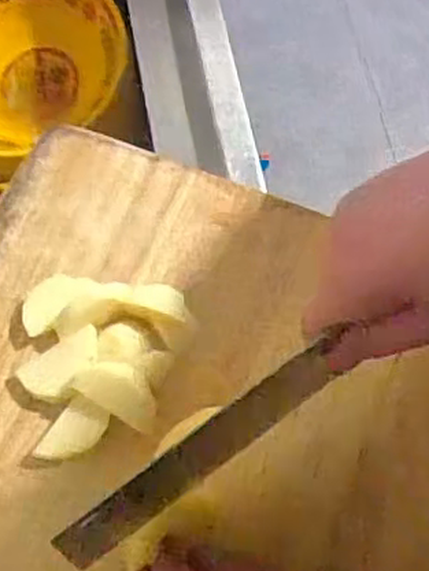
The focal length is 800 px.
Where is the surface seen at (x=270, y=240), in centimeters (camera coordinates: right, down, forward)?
(3.3, -2.7, 47.9)

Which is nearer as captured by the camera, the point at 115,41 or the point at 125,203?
the point at 125,203

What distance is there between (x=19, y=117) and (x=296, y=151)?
3.156 ft

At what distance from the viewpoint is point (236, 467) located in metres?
0.417

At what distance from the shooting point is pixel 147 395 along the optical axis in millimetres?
431

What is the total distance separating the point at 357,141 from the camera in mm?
1607

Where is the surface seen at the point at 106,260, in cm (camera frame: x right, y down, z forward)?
(-6.5, -1.5, 47.6)

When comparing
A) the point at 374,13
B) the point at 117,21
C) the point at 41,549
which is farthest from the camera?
the point at 374,13

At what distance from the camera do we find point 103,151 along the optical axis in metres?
0.507

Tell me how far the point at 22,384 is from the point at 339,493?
0.590 ft

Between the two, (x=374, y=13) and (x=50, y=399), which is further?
(x=374, y=13)

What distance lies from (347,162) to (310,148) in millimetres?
84

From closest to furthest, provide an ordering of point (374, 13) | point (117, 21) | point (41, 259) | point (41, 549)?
point (41, 549) → point (41, 259) → point (117, 21) → point (374, 13)

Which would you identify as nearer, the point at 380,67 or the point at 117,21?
the point at 117,21

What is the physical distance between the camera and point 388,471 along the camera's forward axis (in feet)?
1.417

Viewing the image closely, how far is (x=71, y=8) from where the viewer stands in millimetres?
674

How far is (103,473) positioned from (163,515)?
0.044 metres

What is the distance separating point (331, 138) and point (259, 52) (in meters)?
0.221

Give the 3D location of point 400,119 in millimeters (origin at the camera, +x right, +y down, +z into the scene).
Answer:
(380, -339, 1629)

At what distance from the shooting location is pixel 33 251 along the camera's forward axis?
479mm

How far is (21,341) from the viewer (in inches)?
18.12

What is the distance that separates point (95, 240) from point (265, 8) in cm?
118.6

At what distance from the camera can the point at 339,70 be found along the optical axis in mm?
1561
